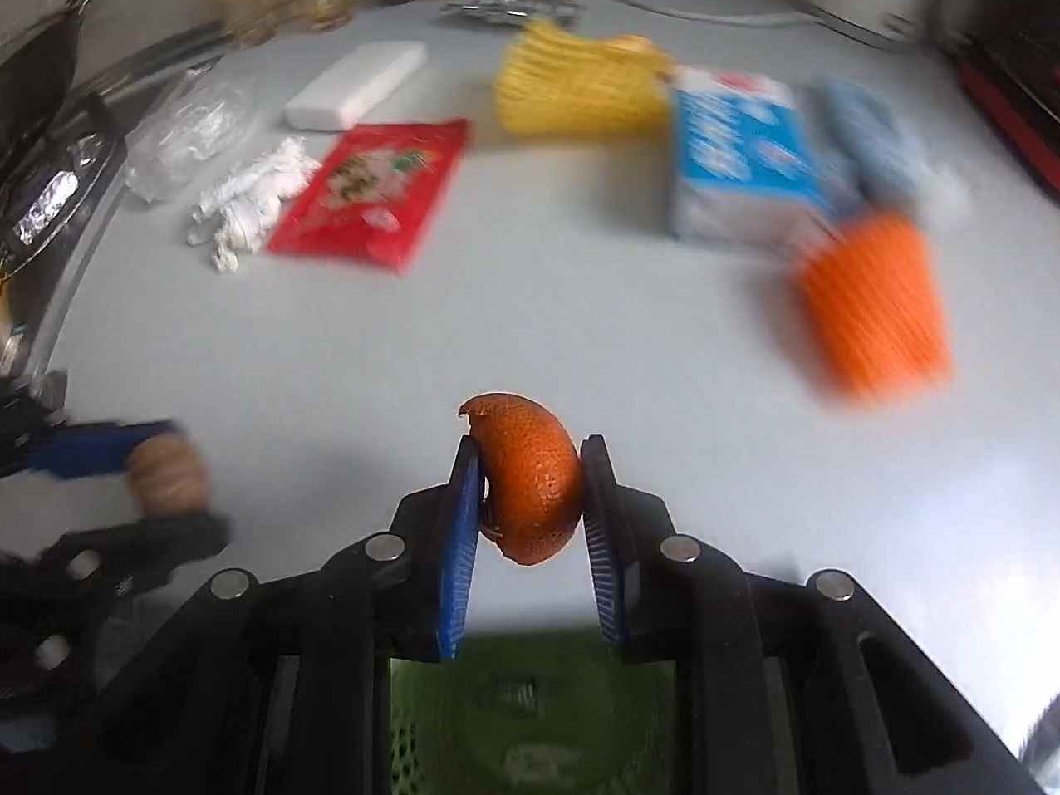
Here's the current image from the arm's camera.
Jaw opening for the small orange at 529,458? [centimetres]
2.0 centimeters

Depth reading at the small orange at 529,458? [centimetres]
10.7 centimeters

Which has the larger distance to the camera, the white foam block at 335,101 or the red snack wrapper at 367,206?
the white foam block

